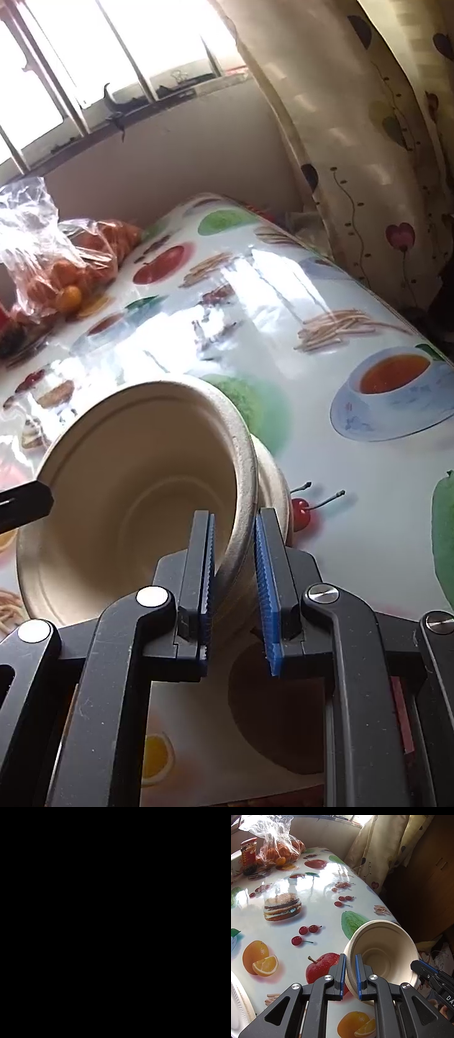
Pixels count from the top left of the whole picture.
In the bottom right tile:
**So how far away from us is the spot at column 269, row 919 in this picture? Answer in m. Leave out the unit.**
0.184

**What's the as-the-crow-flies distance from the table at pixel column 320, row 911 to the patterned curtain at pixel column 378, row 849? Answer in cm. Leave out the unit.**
43.9

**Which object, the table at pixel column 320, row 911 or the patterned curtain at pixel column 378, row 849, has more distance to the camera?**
patterned curtain

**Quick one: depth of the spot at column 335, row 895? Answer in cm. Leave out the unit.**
28.0

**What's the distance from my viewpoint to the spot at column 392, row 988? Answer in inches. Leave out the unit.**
2.6

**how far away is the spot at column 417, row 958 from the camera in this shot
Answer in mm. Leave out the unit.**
139

